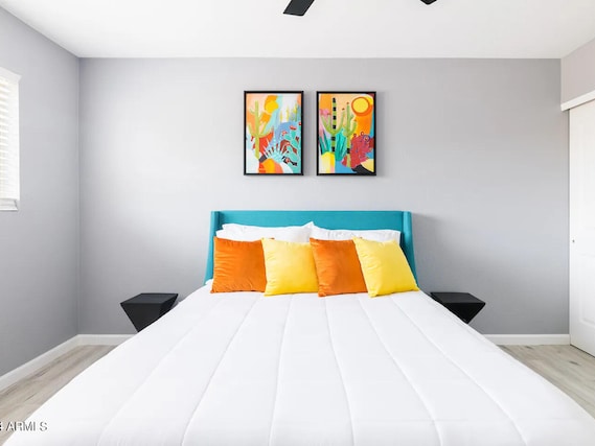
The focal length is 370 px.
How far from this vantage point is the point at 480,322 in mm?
3308

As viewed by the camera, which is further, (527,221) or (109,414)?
(527,221)

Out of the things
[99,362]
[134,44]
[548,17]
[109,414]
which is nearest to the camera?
[109,414]

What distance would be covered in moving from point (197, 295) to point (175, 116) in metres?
1.68

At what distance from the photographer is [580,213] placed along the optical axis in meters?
3.15

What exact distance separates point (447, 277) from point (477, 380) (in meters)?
2.16

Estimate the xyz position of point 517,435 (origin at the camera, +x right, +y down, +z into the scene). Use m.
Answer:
(0.61, 0.59, 1.01)

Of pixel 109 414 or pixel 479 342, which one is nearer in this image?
pixel 109 414

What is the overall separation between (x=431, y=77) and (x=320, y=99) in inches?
40.1

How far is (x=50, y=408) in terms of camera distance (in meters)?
1.15

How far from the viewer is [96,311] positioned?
11.2 feet

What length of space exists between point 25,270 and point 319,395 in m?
2.64

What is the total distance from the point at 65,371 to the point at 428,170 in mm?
3358

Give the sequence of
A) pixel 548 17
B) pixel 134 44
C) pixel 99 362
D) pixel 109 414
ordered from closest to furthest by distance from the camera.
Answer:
pixel 109 414, pixel 99 362, pixel 548 17, pixel 134 44

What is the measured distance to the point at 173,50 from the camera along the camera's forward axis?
126 inches

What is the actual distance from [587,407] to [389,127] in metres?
2.46

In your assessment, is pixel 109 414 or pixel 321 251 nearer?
pixel 109 414

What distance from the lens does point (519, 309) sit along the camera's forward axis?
10.8ft

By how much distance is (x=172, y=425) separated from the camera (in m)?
1.06

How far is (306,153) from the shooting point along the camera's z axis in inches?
131

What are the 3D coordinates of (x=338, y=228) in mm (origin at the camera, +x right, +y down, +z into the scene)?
(360, 46, 3236)

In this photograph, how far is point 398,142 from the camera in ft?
10.8

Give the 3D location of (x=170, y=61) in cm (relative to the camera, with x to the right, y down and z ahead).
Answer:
(-113, -145, 335)
